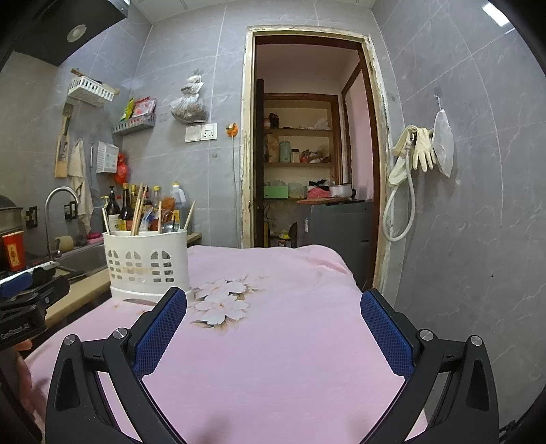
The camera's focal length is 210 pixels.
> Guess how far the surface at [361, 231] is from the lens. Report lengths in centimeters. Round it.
137 centimeters
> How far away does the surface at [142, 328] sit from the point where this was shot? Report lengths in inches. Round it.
3 inches
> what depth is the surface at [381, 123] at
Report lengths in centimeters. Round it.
91 centimeters
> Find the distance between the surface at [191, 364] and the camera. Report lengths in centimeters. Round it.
19 centimeters
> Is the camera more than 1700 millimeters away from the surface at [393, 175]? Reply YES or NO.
NO
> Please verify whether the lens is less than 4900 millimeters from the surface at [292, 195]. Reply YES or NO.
YES
